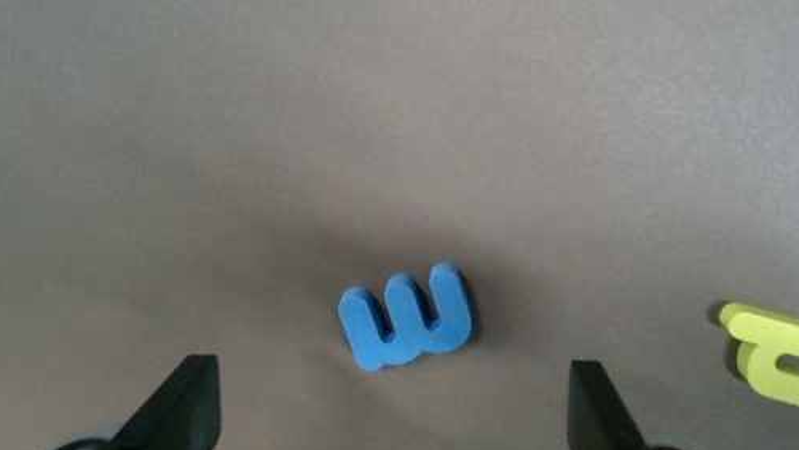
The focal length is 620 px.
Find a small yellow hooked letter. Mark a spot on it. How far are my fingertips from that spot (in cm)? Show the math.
Where the fingertips would meet: pixel (395, 392), depth ≈ 16.4 cm
Small yellow hooked letter: pixel (771, 335), depth ≈ 17.4 cm
Ahead = object depth − fingertip depth = 17.4 − 16.4 = 1.0 cm
Right of the fingertips ≈ 10.6 cm
Down from the fingertips ≈ -1.2 cm
Total distance = √(ahead² + right² + down²) = √(1.0² + 10.6² + (-1.2)²) = 10.7 cm
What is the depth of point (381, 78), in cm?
17.5
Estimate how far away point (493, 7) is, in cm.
17.0
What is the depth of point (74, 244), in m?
0.189
